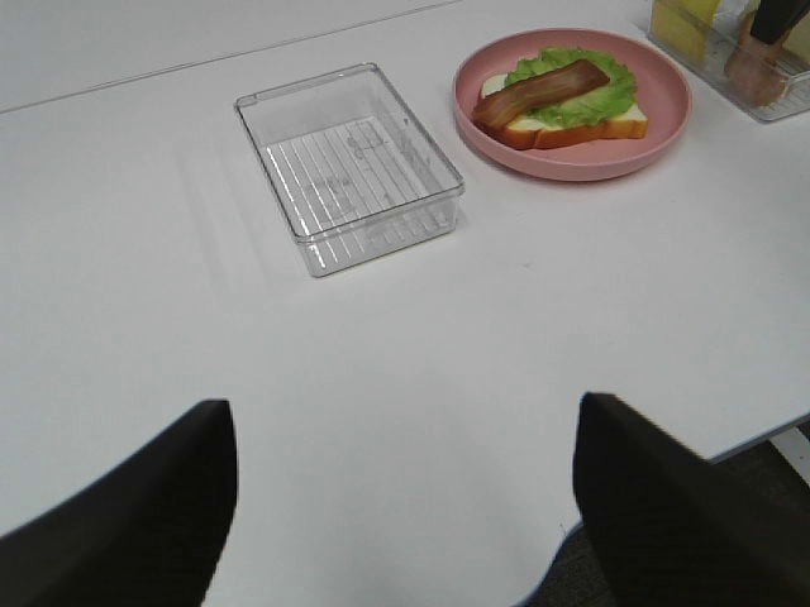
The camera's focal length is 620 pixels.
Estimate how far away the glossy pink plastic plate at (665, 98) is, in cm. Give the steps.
Real size ≈ 20.3 cm
Edge pixels: (454, 104), (691, 104)
Size in the image = 691 − 454 = 237 px
Depth = focal length × real size / size in the image = 620 × 20.3 / 237 = 53.1 cm
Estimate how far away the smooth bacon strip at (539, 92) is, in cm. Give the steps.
Real size ≈ 12.5 cm
Edge pixels: (472, 120), (598, 68)
Size in the image = √((598 − 472)² + (120 − 68)²) = 136 px
Depth = focal length × real size / size in the image = 620 × 12.5 / 136 = 57.0 cm
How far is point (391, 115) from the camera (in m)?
0.55
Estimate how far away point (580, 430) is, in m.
0.12
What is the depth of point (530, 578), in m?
0.33
